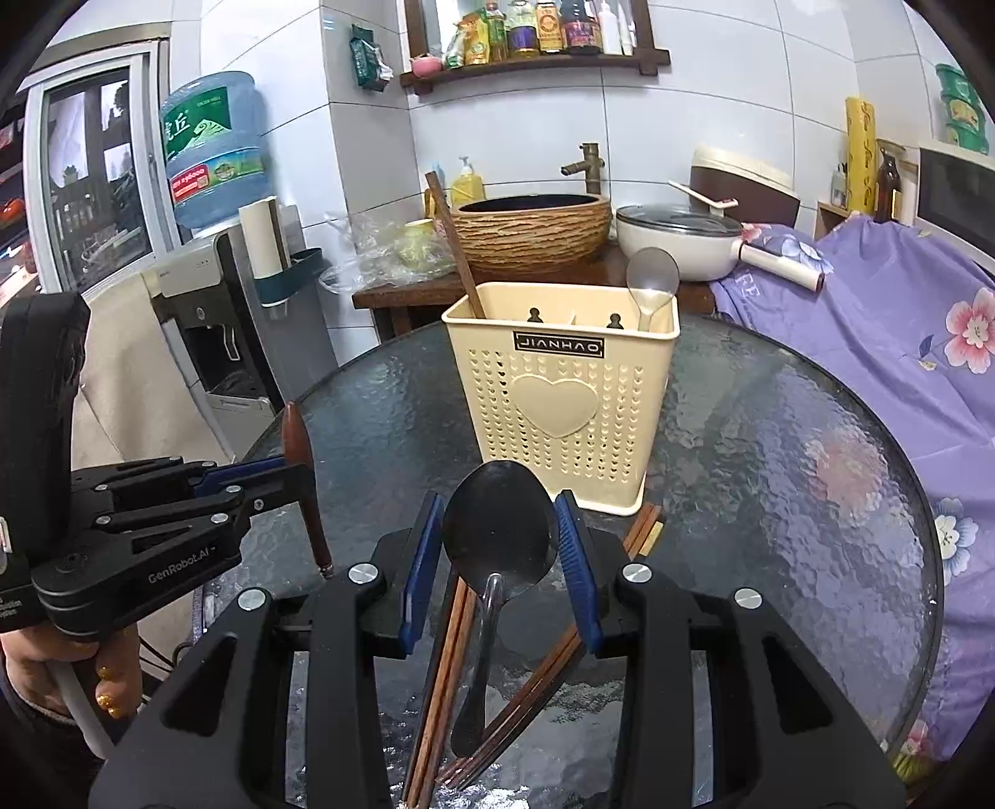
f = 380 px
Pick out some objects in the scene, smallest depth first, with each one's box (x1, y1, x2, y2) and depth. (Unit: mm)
- silver metal spoon: [627, 247, 680, 331], 221 mm
- cream plastic utensil basket: [442, 283, 680, 515], 226 mm
- white pan with lid: [616, 205, 824, 292], 592 mm
- woven brown basin: [453, 194, 611, 274], 694 mm
- gray water dispenser: [152, 224, 338, 459], 771 mm
- clear plastic bag: [319, 213, 455, 294], 808 mm
- brass faucet: [561, 143, 605, 195], 849 mm
- yellow soap bottle: [451, 156, 486, 209], 984 mm

